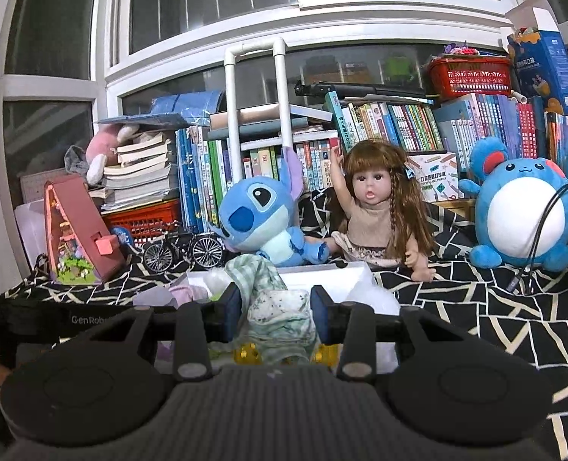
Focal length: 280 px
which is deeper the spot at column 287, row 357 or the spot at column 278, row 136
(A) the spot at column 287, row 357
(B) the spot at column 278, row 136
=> (B)
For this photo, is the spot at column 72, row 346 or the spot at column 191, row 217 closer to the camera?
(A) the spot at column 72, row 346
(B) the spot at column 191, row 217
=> (A)
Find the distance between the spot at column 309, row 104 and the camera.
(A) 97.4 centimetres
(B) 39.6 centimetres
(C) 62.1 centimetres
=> (C)
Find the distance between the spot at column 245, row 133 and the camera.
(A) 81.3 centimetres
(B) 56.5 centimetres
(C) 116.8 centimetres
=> (B)
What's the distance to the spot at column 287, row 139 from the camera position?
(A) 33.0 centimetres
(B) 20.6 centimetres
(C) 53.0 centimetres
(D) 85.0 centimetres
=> (C)
